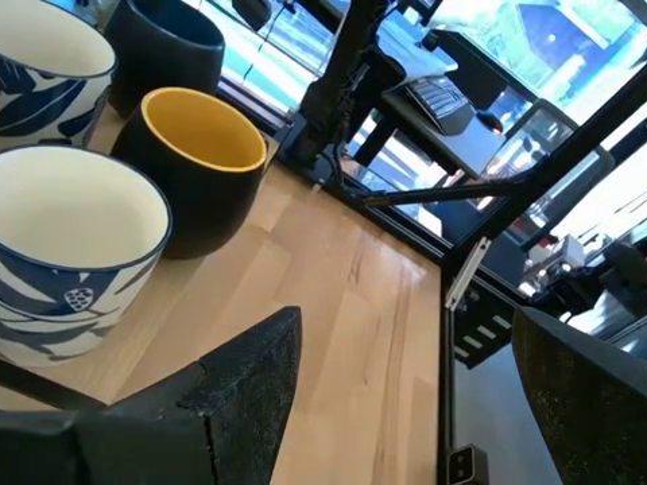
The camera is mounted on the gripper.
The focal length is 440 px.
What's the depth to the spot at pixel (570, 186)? 255.9 cm
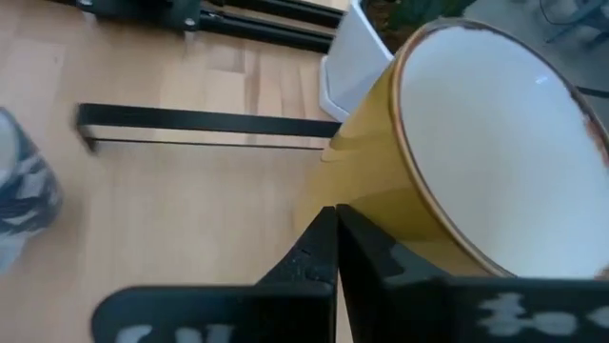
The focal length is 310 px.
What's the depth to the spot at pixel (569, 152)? 12.6 cm
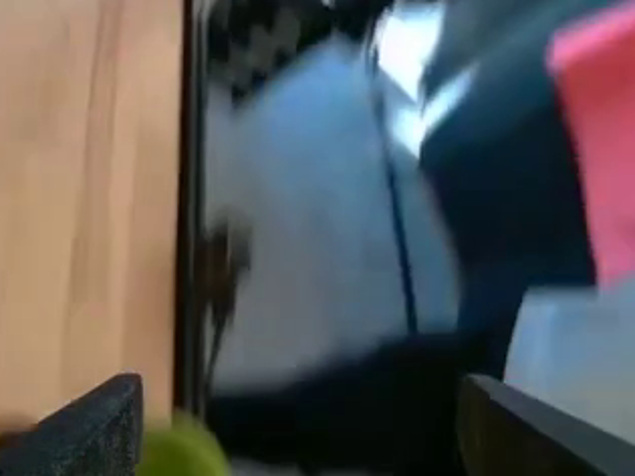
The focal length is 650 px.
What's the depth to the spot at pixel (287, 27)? 87.9 cm
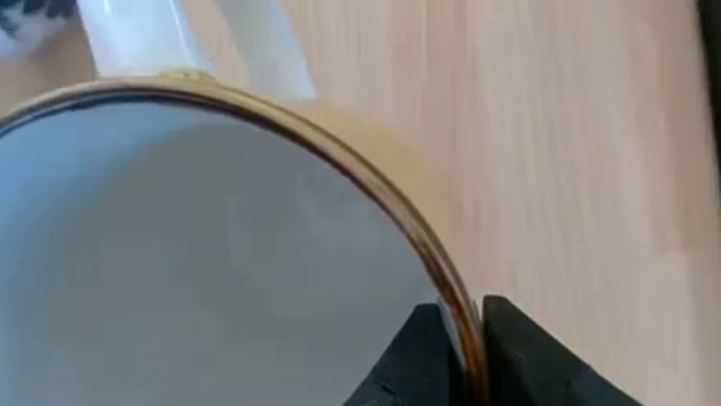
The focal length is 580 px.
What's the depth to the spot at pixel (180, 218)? 12.5 cm
